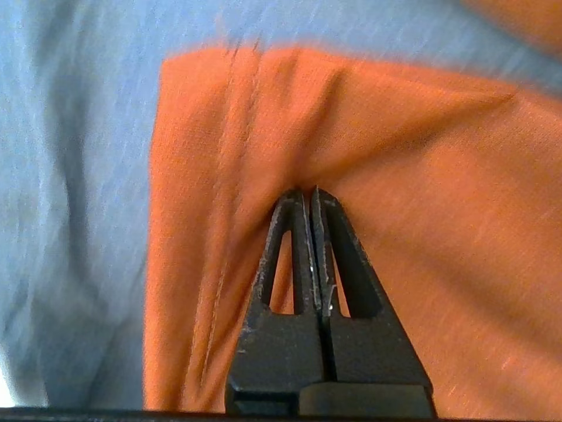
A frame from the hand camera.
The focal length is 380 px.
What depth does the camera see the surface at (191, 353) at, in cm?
13 cm

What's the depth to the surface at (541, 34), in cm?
10 cm

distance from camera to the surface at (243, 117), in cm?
11 cm

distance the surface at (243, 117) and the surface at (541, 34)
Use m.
0.08 m

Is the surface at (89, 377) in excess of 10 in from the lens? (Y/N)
N

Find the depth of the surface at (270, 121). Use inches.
4 in

